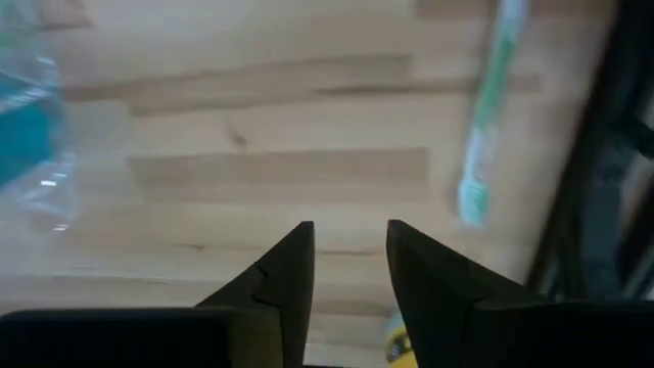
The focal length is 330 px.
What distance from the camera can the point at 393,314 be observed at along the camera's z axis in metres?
0.309

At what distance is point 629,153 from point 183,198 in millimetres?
289

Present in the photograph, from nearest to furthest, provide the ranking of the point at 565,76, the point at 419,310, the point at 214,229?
the point at 419,310
the point at 565,76
the point at 214,229

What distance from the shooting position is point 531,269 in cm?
25.9

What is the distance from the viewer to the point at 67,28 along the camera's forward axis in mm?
196

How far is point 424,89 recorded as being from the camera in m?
0.192

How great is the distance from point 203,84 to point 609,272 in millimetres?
267

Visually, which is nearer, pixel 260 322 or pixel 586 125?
pixel 260 322

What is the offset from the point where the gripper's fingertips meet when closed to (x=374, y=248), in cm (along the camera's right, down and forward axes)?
(2.9, 3.6, 16.0)

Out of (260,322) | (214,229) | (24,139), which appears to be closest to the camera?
(260,322)

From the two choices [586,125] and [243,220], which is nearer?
[586,125]

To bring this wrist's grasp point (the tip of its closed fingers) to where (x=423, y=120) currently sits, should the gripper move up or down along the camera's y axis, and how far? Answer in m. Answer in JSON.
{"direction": "up", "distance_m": 0.056}

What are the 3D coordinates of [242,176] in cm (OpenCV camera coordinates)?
(-6.1, -0.4, 24.3)

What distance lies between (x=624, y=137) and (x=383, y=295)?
0.209m

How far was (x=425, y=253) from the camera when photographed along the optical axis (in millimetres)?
80

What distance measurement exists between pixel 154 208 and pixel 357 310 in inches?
8.04

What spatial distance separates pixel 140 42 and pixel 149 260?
0.670 feet

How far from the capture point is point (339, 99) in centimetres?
20.2

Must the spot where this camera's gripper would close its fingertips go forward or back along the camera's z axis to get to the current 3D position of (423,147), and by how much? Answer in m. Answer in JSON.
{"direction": "forward", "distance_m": 0.104}

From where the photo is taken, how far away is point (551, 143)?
200 mm

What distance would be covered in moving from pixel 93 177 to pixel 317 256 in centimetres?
19.1

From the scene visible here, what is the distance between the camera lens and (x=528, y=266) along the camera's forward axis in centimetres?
25.9

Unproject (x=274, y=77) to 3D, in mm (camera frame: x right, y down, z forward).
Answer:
(-30, -62, 198)

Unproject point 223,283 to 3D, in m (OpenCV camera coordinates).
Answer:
(-0.099, 0.099, 0.320)

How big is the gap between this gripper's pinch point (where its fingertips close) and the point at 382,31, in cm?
12.1

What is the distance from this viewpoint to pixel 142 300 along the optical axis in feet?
1.158

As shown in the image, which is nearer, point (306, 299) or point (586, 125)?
point (306, 299)
